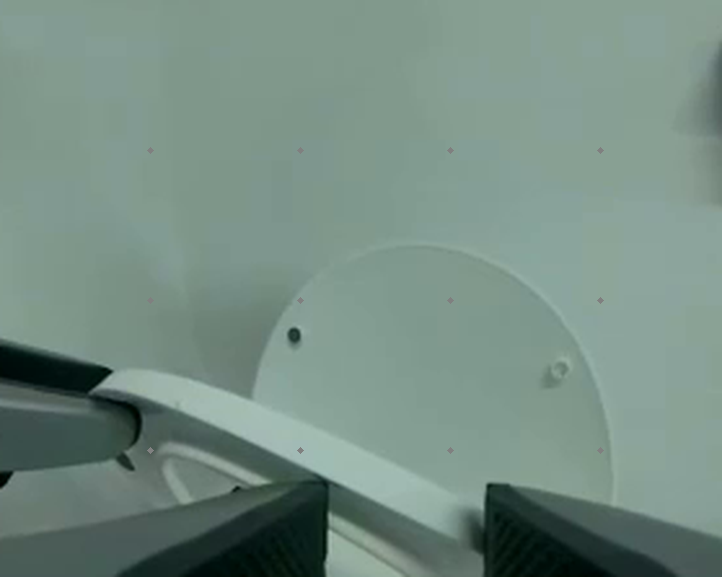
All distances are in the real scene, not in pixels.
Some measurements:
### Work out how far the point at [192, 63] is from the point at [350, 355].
76.1 cm

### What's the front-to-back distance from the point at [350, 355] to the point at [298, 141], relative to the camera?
31.4 cm

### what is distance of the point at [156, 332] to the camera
85.5 cm

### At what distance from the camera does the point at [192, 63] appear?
75.6 cm

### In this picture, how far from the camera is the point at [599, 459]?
25.4 cm

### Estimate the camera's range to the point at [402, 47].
54.8 cm

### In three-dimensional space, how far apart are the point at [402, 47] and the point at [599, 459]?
60.1 cm

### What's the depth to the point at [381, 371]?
35.0 cm

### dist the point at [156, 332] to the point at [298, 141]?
53.6 cm

